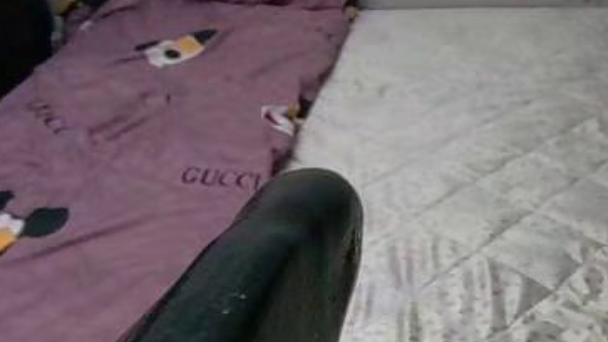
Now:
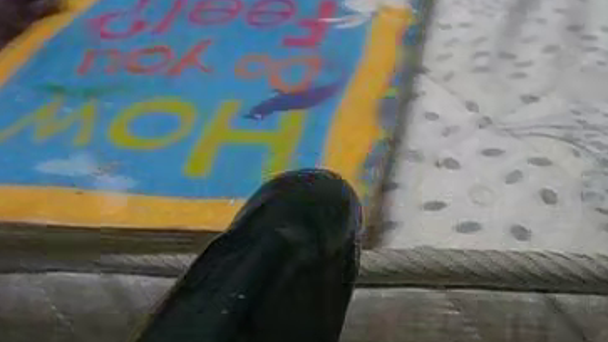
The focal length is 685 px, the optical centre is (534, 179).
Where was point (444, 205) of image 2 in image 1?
out of view
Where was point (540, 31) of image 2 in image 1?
out of view
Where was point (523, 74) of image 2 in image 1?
out of view
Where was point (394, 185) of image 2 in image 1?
out of view
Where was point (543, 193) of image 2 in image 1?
out of view
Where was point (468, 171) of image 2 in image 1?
out of view
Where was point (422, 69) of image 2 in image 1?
out of view
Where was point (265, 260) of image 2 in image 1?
on the gripper
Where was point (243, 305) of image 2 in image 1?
on the gripper
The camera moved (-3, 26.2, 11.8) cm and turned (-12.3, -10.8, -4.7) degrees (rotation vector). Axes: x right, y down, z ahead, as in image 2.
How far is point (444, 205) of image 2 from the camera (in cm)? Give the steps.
Match in image 1: out of view, so can't triangulate
Depth ≈ 23.4 cm
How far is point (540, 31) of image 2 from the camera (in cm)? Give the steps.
Match in image 1: out of view, so can't triangulate
Depth ≈ 31.3 cm
